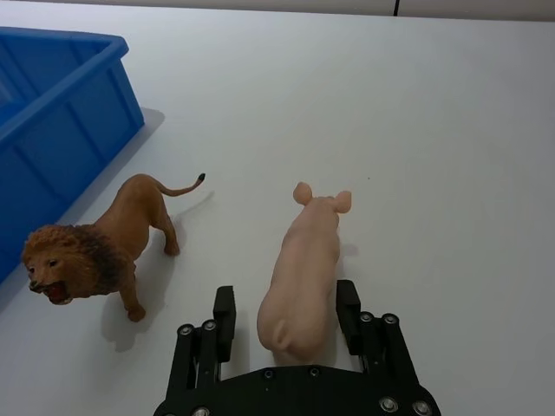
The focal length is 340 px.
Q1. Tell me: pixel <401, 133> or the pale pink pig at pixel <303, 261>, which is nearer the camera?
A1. Going with the pale pink pig at pixel <303, 261>.

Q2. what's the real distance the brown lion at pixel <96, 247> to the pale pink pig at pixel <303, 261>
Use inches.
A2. Estimated: 3.6 in.

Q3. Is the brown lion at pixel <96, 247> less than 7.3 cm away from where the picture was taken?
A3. No.

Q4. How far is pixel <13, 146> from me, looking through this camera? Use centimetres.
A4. The camera is 19.5 cm from pixel <13, 146>.

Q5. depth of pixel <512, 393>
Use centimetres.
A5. Roughly 15.3 cm.

